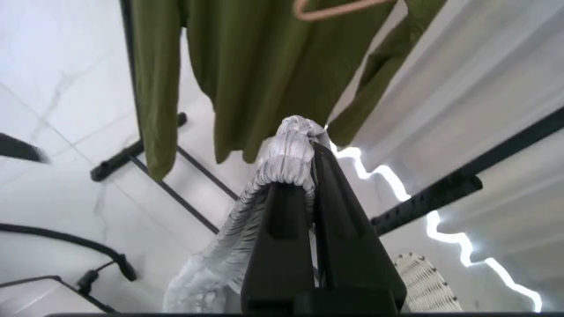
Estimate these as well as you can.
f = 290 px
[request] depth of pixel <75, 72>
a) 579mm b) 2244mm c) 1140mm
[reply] c)
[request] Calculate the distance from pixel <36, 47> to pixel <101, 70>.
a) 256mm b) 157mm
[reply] a)
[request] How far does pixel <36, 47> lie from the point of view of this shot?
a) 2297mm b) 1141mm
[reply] b)
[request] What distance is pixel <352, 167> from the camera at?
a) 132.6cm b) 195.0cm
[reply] a)
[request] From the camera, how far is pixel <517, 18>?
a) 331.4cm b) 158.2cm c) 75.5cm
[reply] c)
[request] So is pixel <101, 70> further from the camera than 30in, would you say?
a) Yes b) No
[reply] a)
